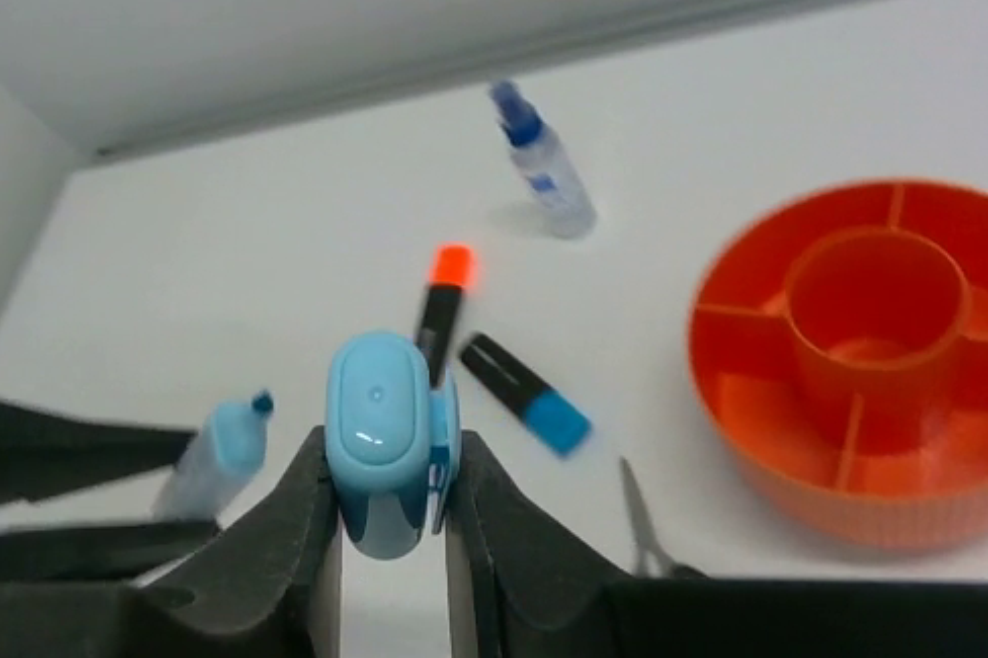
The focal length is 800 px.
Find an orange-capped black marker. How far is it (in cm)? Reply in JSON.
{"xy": [452, 268], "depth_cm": 55.2}
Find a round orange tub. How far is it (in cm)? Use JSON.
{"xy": [867, 329], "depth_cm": 35.2}
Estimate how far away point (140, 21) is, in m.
0.79
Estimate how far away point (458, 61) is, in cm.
71.7
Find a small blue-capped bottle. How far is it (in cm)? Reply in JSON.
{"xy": [539, 154], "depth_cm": 47.0}
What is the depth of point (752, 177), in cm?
49.2
